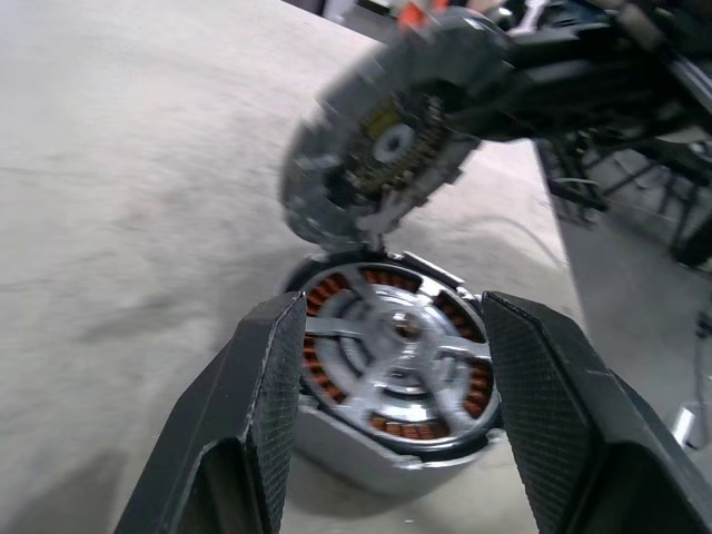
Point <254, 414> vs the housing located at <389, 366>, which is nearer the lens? The closer one is point <254, 414>.
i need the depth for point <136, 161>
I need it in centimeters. Close to 20.8 centimeters.
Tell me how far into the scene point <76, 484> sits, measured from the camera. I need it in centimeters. 10.8 centimeters, roughly.
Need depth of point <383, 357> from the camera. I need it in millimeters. 138 millimeters.
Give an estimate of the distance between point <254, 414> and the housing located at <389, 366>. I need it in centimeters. approx 7.7 centimeters
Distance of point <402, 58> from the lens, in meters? 0.126 meters from the camera.
